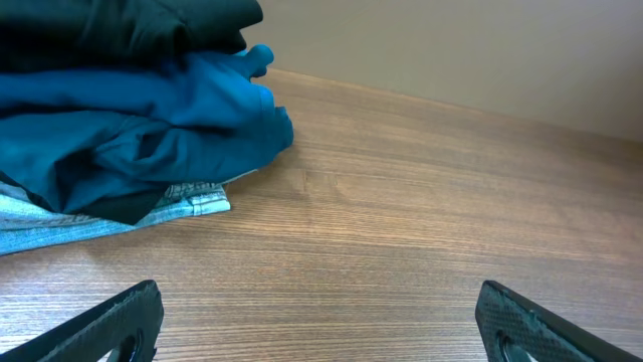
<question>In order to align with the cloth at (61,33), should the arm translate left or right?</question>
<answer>Left, judging by the image.</answer>
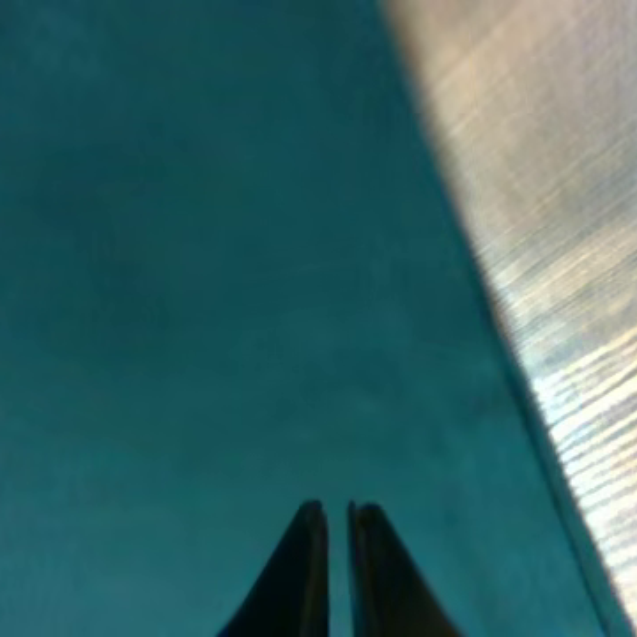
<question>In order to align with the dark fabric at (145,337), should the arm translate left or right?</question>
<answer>Left, judging by the image.</answer>
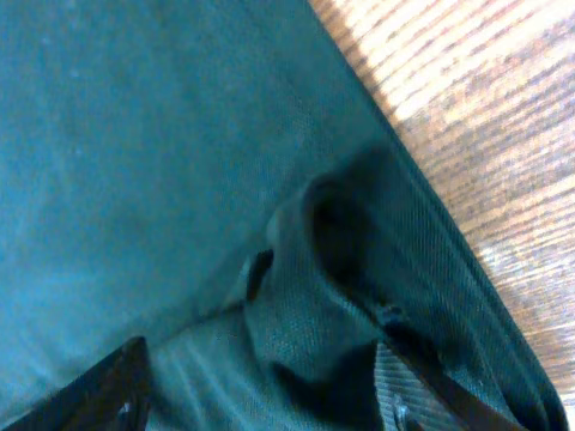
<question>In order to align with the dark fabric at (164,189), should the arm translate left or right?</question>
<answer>Left, judging by the image.</answer>
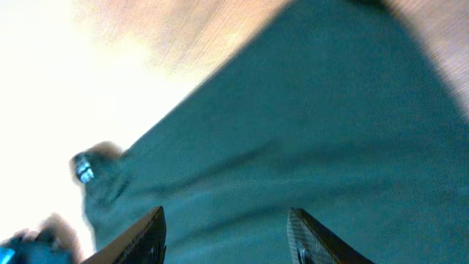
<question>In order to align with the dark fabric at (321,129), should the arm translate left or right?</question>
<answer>Right, judging by the image.</answer>
